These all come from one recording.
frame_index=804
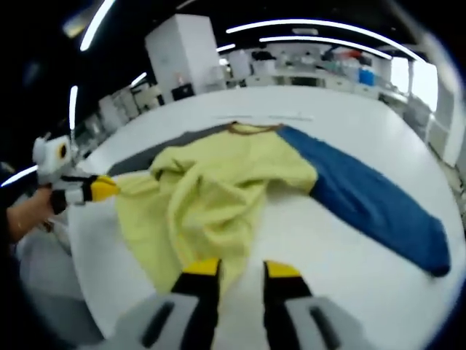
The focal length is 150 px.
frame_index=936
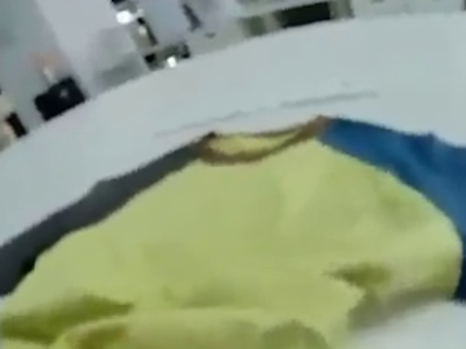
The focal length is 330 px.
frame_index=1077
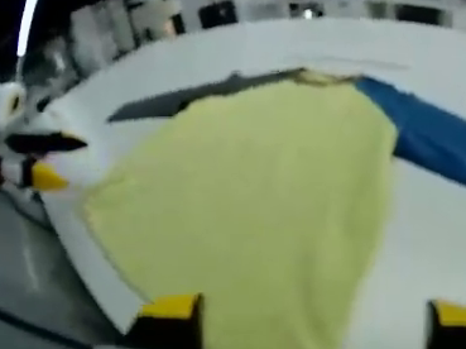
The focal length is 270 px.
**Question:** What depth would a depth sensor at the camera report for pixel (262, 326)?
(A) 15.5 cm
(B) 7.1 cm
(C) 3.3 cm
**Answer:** (A)

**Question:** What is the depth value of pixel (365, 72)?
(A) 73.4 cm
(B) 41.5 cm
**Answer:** (B)

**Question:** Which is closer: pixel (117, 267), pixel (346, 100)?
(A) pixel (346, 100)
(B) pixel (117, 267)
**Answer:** (B)

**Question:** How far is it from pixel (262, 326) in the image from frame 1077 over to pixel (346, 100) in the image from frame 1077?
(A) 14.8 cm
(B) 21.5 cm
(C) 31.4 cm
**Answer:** (C)

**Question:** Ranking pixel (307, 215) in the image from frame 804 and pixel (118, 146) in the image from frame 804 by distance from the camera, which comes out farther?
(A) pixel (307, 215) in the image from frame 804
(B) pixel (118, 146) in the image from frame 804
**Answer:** (B)

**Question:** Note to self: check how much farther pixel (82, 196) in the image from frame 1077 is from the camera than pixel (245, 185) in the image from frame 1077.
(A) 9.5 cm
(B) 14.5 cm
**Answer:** (A)

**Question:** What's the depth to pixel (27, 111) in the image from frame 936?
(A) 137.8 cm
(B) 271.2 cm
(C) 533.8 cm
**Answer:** (B)

